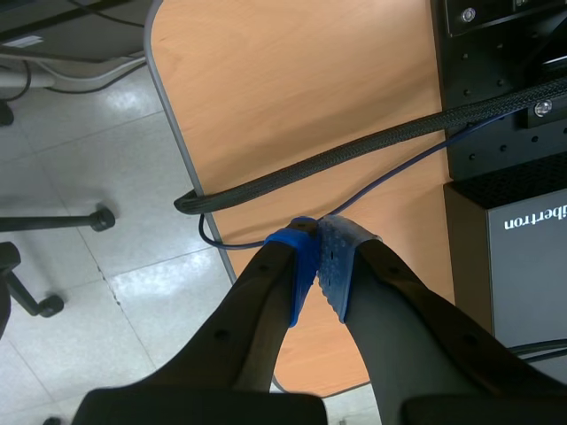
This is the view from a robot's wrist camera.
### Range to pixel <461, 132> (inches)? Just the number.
12.6

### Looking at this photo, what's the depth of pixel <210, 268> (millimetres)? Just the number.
1177

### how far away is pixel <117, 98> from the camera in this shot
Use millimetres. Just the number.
982

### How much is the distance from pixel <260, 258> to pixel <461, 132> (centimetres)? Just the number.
29.3

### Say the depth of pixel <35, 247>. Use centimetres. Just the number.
112.8

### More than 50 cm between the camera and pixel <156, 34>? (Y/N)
N

